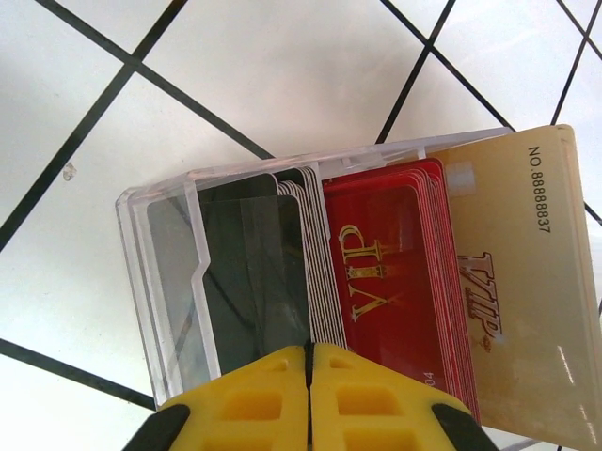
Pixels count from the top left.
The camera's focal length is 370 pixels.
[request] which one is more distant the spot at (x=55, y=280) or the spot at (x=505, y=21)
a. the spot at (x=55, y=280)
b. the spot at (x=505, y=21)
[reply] b
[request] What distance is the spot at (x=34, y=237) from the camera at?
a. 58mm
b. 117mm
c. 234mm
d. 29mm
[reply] b
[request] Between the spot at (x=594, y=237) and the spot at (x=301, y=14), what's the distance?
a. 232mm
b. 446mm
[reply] a
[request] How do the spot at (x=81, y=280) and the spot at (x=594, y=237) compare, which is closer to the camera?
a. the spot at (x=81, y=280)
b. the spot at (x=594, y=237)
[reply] a
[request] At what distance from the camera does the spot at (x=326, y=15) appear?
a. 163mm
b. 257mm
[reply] a
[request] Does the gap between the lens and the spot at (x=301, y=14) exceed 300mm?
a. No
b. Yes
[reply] a
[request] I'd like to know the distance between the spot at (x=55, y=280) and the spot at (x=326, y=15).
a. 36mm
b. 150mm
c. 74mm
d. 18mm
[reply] b
